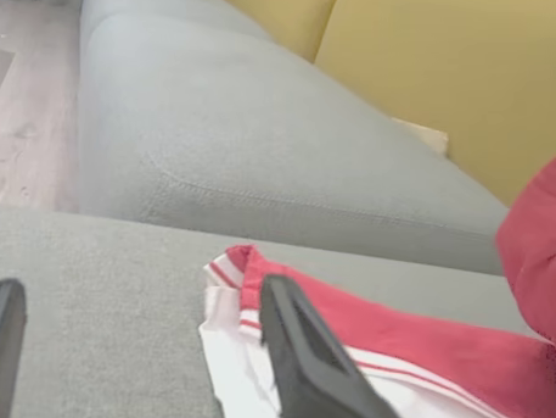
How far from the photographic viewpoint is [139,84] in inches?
36.98

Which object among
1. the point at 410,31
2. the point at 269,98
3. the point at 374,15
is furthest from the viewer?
the point at 374,15

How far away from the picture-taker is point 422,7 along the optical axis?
1333mm

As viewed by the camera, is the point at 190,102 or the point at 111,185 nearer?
the point at 111,185

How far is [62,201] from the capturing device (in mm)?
1226

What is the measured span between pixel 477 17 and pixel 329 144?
49.7 cm

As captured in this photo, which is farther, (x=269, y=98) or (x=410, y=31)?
(x=410, y=31)

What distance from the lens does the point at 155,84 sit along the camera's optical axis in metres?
0.930

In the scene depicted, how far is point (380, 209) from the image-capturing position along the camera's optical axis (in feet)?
2.496

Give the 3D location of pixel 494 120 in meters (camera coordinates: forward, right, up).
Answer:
(1.068, 0.339, 0.141)

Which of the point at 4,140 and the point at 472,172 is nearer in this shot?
the point at 472,172

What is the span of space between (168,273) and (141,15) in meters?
1.229

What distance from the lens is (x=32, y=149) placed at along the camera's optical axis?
4.687 ft

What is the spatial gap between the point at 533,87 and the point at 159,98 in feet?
1.848

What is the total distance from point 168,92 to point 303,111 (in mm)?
210

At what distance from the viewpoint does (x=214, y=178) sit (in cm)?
68.4

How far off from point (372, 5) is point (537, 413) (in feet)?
4.455

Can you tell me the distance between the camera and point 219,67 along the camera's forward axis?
3.506 feet

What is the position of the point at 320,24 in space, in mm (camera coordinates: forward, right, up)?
(1794, 111, 521)

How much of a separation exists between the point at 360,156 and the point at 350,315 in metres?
0.514

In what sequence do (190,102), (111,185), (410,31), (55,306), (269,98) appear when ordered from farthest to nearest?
(410,31), (269,98), (190,102), (111,185), (55,306)

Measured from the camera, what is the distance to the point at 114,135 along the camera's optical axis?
31.98 inches

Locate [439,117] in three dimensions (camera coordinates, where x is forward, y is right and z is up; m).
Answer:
(1.198, 0.287, 0.166)
